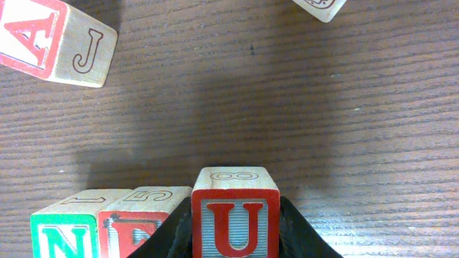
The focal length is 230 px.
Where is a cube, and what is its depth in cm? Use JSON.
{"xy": [234, 194], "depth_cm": 7.8}
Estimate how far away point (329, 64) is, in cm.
10.2
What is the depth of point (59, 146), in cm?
12.2
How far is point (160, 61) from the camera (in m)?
0.111
